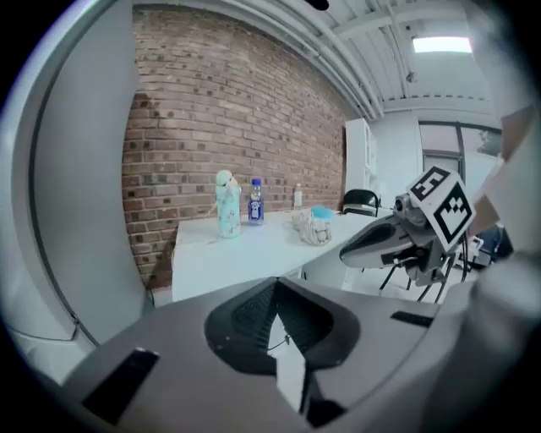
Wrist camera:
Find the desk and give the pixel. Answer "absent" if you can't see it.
(246, 249)
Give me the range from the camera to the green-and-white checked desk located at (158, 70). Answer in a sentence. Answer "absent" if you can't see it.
absent
